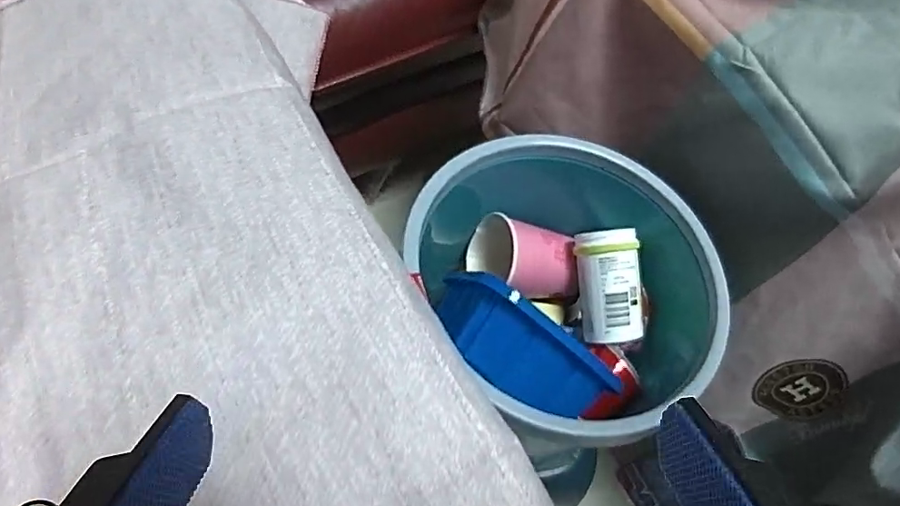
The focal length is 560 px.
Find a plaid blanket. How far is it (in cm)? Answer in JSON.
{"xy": [856, 24], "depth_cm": 29.0}
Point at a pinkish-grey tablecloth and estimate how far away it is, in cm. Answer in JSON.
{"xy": [130, 297], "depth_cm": 23.8}
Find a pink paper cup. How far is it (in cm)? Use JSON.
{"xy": [529, 256], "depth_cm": 43.1}
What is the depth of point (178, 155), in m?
0.29
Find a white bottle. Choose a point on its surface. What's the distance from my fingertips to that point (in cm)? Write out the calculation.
Where the fingertips would meet: at (430, 395), depth ≈ 13.1 cm
White bottle: at (611, 288), depth ≈ 41.8 cm
Forward = object depth - fingertip depth = 41.8 - 13.1 = 28.7 cm
Right of the fingertips ≈ 14.0 cm
Down from the fingertips ≈ -0.5 cm
Distance = sqrt(forward^2 + right^2 + down^2) = sqrt(28.7^2 + 14.0^2 + (-0.5)^2) = 31.9 cm
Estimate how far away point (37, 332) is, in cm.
21.9
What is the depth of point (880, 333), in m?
0.30
